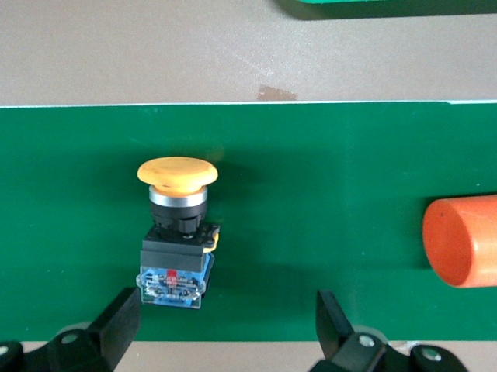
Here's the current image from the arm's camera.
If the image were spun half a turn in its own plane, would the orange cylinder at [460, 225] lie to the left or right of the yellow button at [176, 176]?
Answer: Left.
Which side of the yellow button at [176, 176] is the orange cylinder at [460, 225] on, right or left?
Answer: Right.
